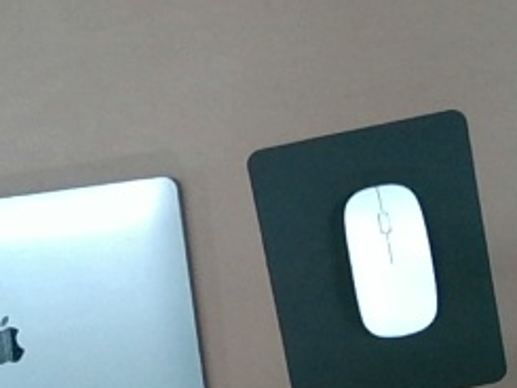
Is the white mouse at [385, 222]'s width under 0.029 m?
A: Yes
B: No

B

What is the true length of the white mouse at [385, 222], not its size in pixels?
A: 0.24 m
B: 0.11 m

B

For this image, determine the depth of the white mouse at [385, 222].
A: 0.59 m
B: 0.33 m

A

Range to the laptop at [1, 334]?
A: 1.76 m
B: 0.64 m
C: 1.06 m

B

